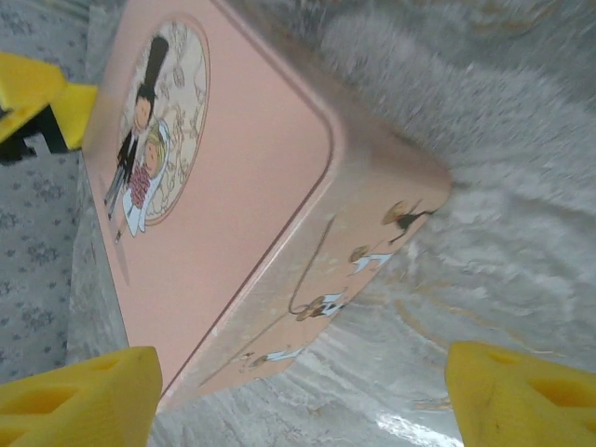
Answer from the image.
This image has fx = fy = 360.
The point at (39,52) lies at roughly 66.2 cm from the camera.
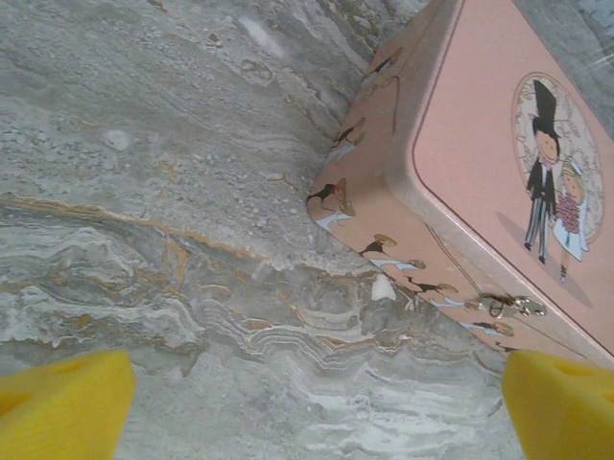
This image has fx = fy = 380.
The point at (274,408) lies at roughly 19.8 cm from the camera.
